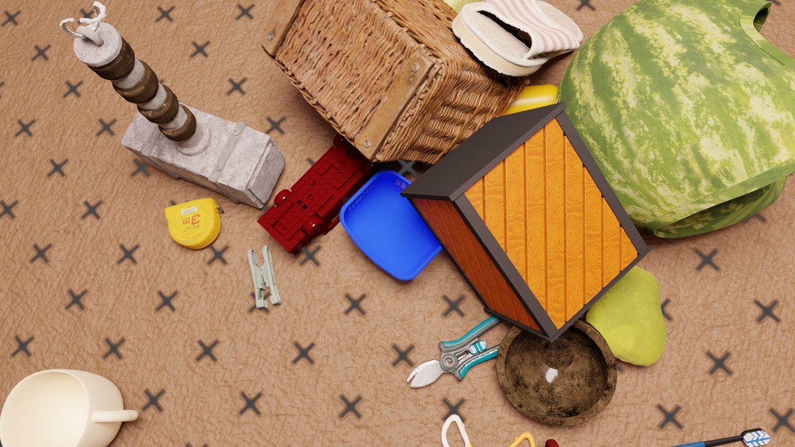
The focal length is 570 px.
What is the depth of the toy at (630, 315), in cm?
63.3
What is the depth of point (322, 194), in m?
0.662
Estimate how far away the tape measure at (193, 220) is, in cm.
71.2
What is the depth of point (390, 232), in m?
0.640
